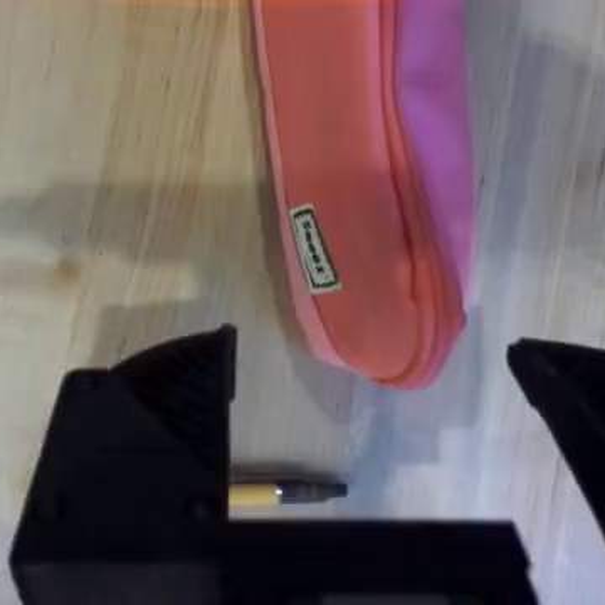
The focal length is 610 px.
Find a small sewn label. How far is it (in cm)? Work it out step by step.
Position in the image: (318, 268)
Edge pixels: (300, 206), (327, 291)
Size in the image = √((327 - 300)² + (291 - 206)²) = 89 px
Actual size ≈ 3.4 cm
Depth = focal length · actual size / size in the image = 610 · 3.4 / 89 = 23.3 cm
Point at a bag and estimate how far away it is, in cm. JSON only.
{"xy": [360, 57], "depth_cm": 20.2}
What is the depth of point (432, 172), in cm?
20.6
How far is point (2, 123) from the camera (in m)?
0.276
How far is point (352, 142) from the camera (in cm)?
21.0
